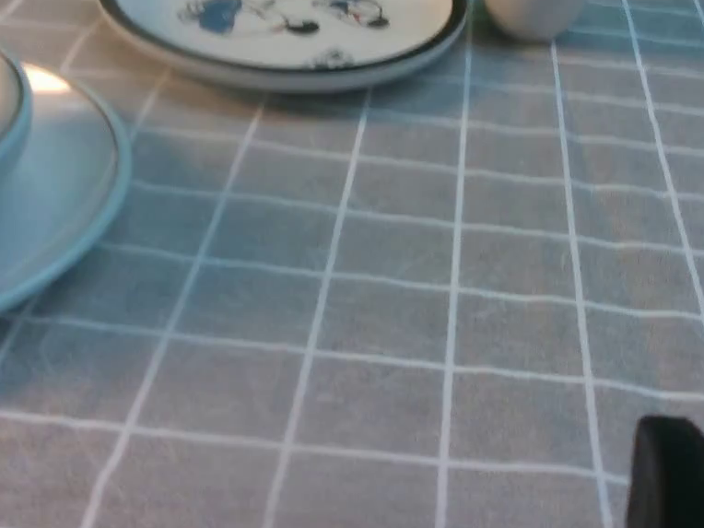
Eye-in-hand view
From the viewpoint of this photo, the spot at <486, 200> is 0.36 m away.
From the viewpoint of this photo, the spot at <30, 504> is 0.25 m away.
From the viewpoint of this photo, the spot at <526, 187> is 0.37 m away.
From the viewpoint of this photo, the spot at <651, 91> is 0.43 m away.
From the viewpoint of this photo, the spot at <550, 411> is 0.28 m away.
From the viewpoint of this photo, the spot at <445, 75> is 0.43 m away.
